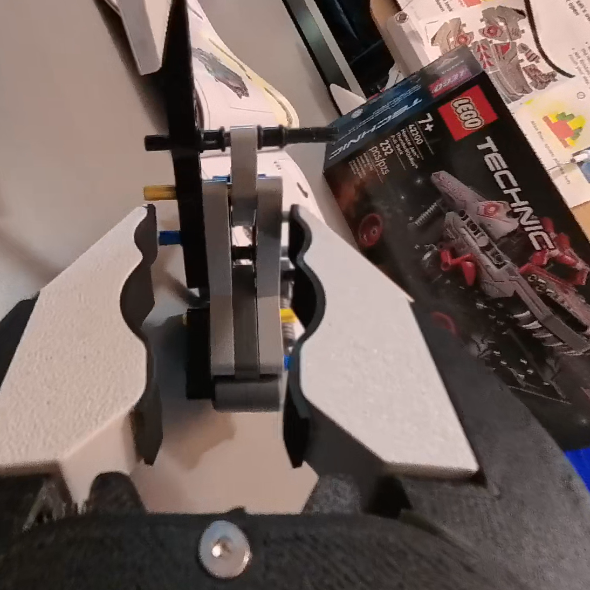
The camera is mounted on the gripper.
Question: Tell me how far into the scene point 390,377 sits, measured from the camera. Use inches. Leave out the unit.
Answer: 3.2

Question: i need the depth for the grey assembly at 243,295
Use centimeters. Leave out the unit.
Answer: 14.6

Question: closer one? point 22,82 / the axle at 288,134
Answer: axle at 288,134

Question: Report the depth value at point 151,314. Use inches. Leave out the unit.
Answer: 6.7

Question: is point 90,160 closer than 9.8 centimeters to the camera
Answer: no

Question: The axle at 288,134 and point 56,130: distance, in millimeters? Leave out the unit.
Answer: 103

